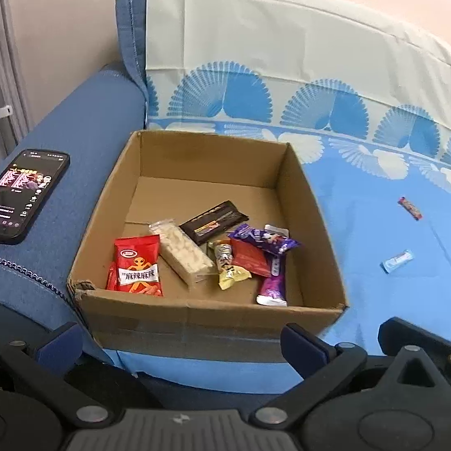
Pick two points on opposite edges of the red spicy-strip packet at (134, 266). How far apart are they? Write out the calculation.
Physical size ≈ 5.5 cm
Edge pixels: (117, 267), (157, 265)
Size in the image = √((157 − 117)² + (267 − 265)²) = 40 px
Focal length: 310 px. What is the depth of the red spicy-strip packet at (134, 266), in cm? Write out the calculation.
Distance = focal length × physical size ÷ size in the image = 310 × 5.5 ÷ 40 = 42.6 cm
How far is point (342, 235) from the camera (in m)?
0.53
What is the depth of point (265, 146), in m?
0.51
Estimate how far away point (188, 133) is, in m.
0.51
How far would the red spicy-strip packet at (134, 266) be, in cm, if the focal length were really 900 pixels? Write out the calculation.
Distance = focal length × physical size ÷ size in the image = 900 × 5.5 ÷ 40 = 123.8 cm
